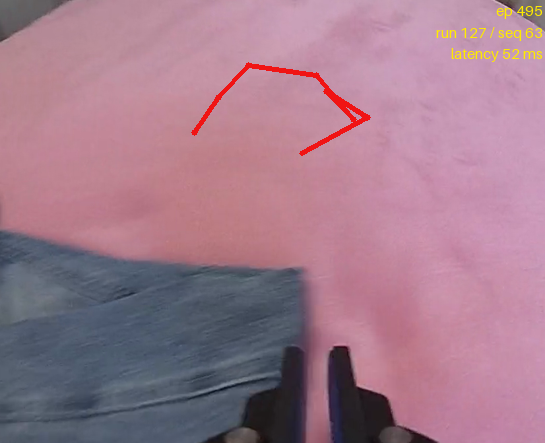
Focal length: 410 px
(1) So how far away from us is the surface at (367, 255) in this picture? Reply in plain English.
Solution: Depth: 8.0 inches.
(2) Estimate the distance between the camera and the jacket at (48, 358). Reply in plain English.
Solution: Maybe 8.2 inches.
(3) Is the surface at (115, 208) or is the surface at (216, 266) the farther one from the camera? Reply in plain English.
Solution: That would be the surface at (115, 208).
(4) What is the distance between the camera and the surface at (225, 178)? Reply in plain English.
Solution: It's about 10.8 inches away.
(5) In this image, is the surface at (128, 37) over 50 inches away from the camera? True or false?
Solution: False.
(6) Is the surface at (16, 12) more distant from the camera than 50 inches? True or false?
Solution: True.
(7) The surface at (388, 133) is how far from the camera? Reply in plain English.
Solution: The camera is 10.4 inches from the surface at (388, 133).
